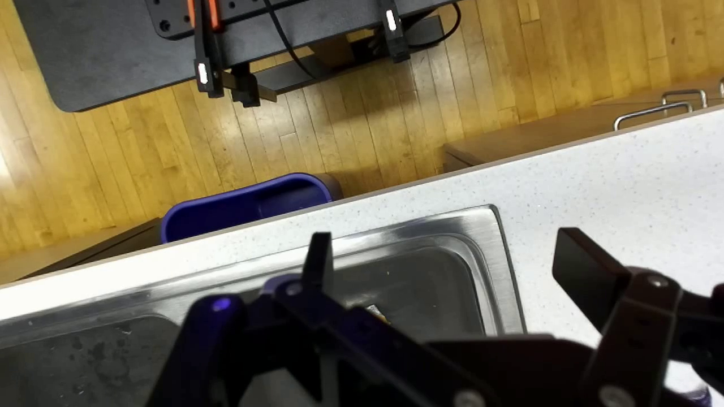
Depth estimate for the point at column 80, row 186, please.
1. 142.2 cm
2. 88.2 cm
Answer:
1. 142.2 cm
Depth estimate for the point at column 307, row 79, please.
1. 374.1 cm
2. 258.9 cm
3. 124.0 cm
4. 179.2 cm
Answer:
3. 124.0 cm
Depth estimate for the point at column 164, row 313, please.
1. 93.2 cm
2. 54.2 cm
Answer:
2. 54.2 cm
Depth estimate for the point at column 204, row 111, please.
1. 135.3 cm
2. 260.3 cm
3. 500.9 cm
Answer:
1. 135.3 cm
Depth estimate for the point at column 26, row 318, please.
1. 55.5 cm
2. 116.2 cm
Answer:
1. 55.5 cm
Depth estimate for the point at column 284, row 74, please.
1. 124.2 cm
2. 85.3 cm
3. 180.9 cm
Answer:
1. 124.2 cm
